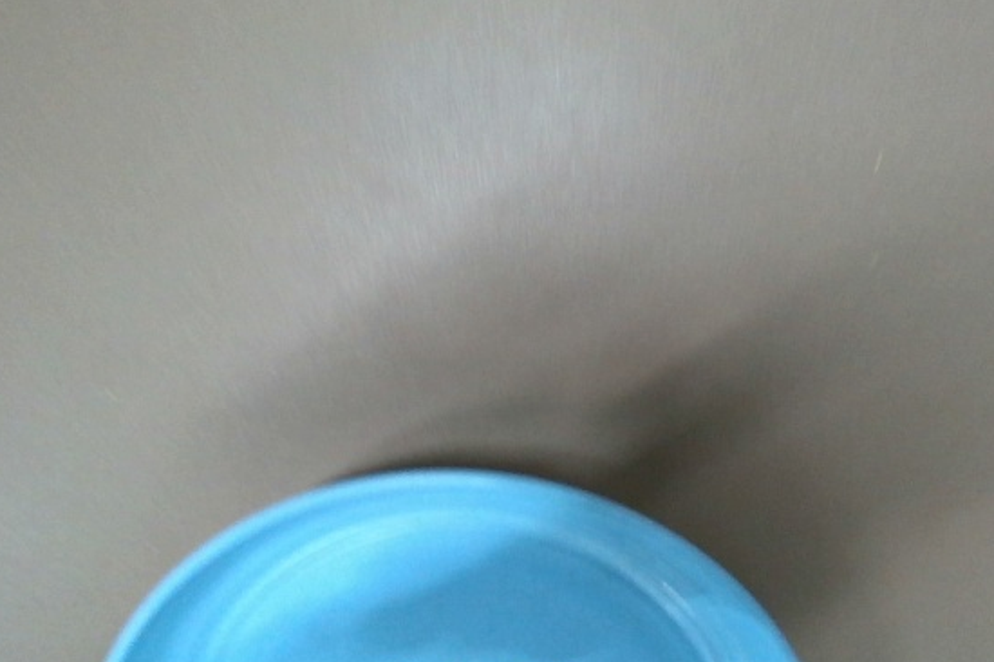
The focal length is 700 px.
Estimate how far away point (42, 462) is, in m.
0.19
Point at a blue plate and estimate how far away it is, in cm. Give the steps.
Pixel: (481, 572)
Edge pixels: (130, 621), (768, 619)
Size in pixels = √((768 − 130)² + (621 − 619)²) = 638 px
Real size ≈ 15.6 cm
Distance from the camera = focal length × real size / size in pixels = 700 × 15.6 / 638 = 17.1 cm
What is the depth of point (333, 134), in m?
0.17
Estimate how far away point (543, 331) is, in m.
0.18
